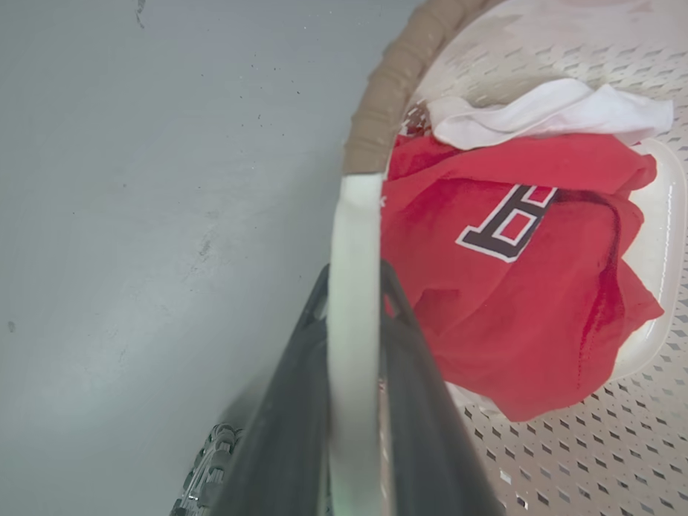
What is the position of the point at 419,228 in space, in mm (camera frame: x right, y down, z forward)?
(39, -15, 186)

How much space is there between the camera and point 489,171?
0.625 feet

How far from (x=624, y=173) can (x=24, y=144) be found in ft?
1.994

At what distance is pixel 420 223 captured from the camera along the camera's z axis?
0.612 ft

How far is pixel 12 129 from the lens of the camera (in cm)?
44.1

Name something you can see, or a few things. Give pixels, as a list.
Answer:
- white side handle (355, 214)

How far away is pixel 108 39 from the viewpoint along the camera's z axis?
0.434 metres

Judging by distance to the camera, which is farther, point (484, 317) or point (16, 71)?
point (16, 71)

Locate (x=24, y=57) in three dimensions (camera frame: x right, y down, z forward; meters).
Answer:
(-0.381, -0.239, 0.430)

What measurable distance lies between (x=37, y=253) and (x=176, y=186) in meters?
0.184

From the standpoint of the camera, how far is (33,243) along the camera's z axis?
451 millimetres

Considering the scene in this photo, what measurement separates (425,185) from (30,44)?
52.6cm

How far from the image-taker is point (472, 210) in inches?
7.45

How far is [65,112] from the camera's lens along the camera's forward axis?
1.450 feet

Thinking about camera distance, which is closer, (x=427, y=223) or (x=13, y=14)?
(x=427, y=223)

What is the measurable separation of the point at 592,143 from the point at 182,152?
430mm

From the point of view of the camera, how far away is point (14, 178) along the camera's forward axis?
0.447m
